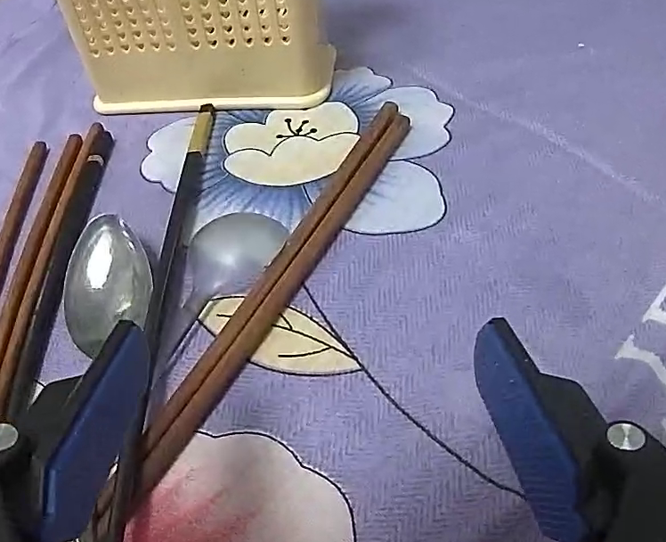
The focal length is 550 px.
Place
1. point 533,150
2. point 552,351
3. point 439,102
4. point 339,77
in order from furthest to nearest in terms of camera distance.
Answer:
point 339,77 → point 439,102 → point 533,150 → point 552,351

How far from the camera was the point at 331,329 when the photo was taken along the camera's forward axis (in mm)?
182

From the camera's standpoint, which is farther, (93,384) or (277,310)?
(277,310)

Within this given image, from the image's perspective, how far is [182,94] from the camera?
0.265m

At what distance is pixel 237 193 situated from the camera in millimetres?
227

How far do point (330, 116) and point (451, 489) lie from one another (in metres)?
0.179

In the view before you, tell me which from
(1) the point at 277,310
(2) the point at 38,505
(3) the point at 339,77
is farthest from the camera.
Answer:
(3) the point at 339,77

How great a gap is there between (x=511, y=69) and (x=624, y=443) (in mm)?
234

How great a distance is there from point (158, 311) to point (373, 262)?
7.8 cm

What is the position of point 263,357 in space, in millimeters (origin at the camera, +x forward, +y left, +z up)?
(177, 22, -28)

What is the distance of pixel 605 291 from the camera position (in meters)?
0.172

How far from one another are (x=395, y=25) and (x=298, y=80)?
0.097 m

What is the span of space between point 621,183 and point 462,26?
0.154 meters

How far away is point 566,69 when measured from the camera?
10.24 inches

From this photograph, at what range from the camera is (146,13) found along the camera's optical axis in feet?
0.745

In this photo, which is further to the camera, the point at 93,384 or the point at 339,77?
the point at 339,77

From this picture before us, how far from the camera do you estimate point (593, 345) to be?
6.27 inches

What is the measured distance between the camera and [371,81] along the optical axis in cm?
27.0

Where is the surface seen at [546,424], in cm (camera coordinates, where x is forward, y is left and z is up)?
(8.8, -3.7, -2.8)

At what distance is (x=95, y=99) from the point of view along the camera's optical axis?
27.8cm

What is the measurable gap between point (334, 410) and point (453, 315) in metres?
0.050

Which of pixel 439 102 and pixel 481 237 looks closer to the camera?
pixel 481 237

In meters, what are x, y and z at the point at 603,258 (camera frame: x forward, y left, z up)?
(0.181, -0.097, 0.002)
